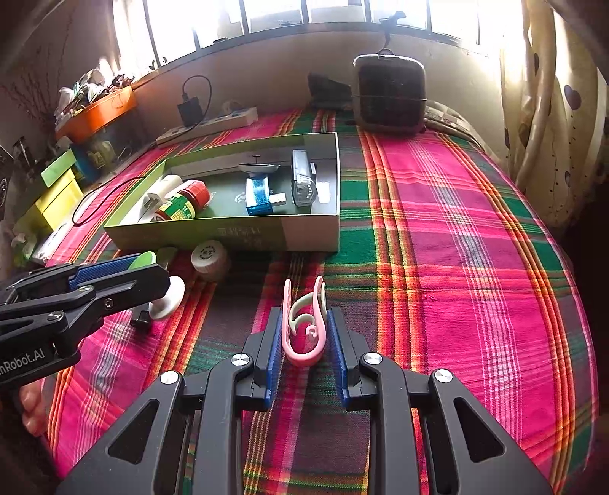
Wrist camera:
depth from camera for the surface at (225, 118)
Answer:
roughly 0.421 metres
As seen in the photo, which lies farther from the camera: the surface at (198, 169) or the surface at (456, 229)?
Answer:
the surface at (198, 169)
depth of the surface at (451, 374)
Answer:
roughly 0.064 metres
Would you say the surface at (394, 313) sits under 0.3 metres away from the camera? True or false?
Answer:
true
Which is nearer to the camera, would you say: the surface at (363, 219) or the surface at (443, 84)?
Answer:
the surface at (363, 219)
